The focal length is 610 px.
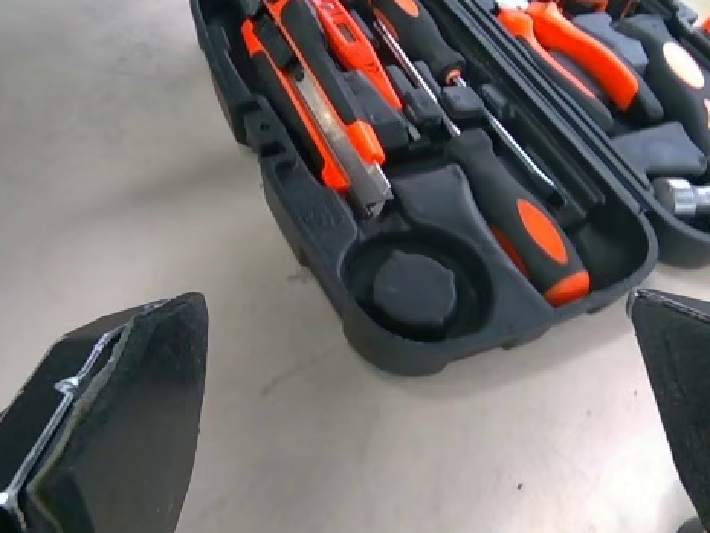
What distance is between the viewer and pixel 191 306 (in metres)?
0.10

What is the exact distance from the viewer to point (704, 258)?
0.27 meters

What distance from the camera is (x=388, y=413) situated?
0.718ft

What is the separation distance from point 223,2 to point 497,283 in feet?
0.68

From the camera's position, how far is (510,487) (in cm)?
20.9

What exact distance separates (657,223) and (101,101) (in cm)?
26.1

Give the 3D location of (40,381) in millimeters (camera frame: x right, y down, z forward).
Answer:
(-34, 13, 66)

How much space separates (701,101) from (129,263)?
0.935ft

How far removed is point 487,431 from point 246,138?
164 millimetres

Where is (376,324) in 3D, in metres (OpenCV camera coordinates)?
(0.008, 0.020, 0.213)

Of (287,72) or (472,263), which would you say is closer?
(472,263)

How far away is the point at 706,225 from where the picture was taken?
278 millimetres

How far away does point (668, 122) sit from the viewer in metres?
0.30

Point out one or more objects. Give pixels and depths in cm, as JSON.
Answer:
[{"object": "orange-black utility knife", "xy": [313, 95], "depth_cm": 27.5}, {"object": "long screwdriver", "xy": [480, 170], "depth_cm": 26.3}]

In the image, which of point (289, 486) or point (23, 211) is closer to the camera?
point (289, 486)

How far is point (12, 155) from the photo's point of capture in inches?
10.32

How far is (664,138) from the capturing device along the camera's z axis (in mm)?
291
